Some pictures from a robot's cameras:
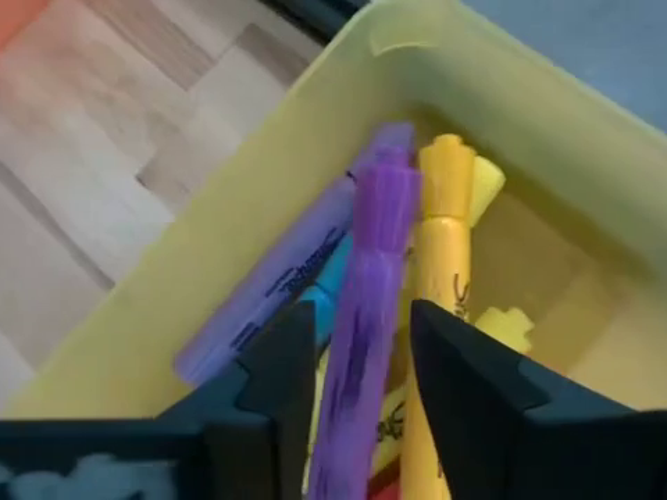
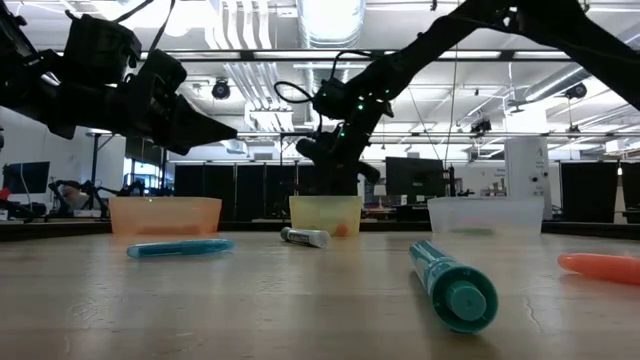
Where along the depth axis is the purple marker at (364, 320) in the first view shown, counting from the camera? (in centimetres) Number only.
12.9
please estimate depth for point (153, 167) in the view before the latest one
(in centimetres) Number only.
19.4
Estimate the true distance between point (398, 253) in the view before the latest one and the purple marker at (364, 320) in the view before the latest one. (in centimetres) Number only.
2.3
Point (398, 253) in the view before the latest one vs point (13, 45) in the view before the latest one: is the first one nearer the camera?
yes
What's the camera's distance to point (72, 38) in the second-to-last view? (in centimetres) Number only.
21.2
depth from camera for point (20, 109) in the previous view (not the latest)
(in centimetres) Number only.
20.9
